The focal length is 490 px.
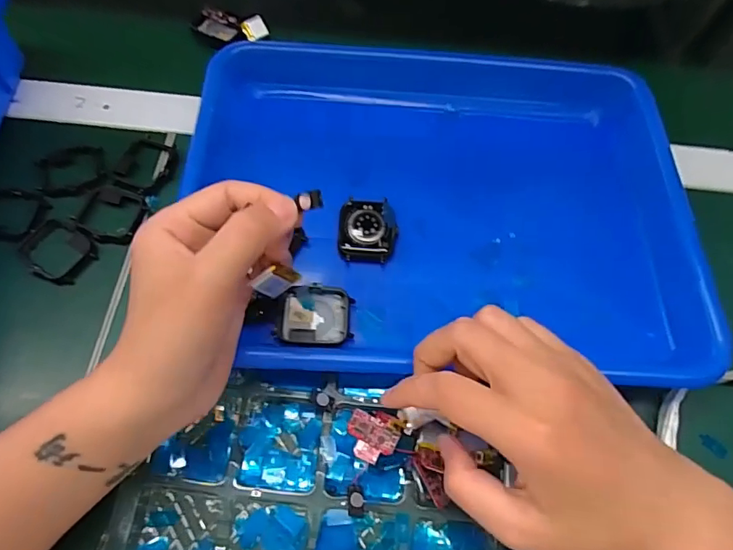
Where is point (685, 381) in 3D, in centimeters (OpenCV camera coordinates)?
(18.5, 6.2, 28.9)

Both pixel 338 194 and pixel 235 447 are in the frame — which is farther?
pixel 338 194

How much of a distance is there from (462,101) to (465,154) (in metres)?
0.056

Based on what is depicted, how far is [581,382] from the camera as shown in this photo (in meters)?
0.219

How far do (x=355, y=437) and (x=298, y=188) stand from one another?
0.543ft

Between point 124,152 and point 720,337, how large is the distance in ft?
1.335

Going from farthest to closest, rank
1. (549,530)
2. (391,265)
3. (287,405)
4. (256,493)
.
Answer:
(391,265), (287,405), (256,493), (549,530)

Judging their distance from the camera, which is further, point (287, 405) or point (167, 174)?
point (167, 174)

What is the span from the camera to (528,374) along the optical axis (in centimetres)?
21.3

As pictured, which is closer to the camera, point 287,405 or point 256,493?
point 256,493

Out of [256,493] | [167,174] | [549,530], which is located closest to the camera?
[549,530]

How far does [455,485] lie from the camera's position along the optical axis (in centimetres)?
22.7

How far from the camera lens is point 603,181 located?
13.77 inches

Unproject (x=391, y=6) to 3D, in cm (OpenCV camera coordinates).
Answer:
(5.5, -59.4, 108.2)

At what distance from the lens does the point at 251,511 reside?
10.49 inches

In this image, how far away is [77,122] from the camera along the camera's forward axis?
0.370 metres

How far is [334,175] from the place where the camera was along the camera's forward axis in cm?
34.5

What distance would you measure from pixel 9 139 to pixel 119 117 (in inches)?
3.16

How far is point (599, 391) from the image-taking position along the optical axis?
22.2cm

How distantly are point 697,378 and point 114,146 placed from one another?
41.3 centimetres

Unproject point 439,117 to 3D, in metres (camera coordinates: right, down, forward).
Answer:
(0.057, -0.124, 0.384)

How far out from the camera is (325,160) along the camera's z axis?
1.141 ft

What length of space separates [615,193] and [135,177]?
338 mm
